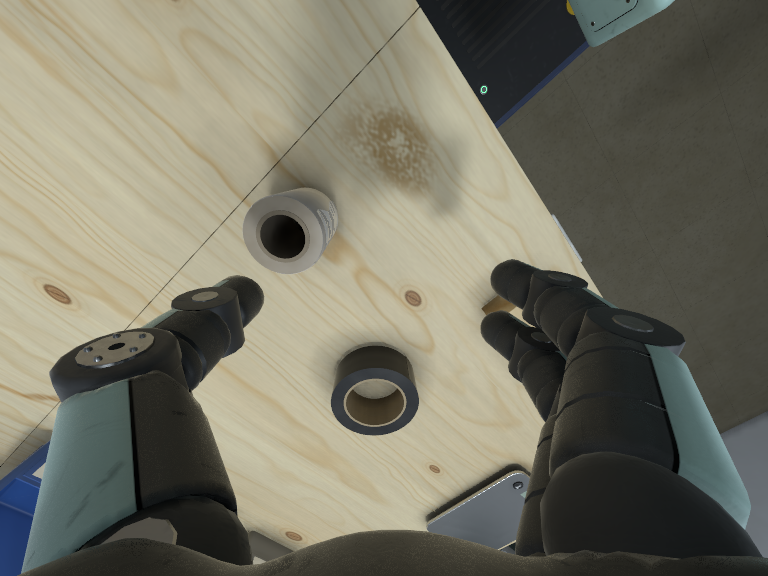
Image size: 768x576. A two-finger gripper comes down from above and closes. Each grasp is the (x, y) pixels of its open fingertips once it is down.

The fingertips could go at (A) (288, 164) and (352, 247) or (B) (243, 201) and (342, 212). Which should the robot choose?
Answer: B

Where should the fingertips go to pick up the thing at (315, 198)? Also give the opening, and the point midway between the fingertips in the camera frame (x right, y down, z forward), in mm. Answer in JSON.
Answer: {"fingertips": [[259, 187], [323, 266]], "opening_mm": 87, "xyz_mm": [-82, -53, 257]}

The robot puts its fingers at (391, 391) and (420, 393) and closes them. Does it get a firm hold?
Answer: Yes

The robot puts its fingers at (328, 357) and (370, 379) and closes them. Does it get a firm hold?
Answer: Yes

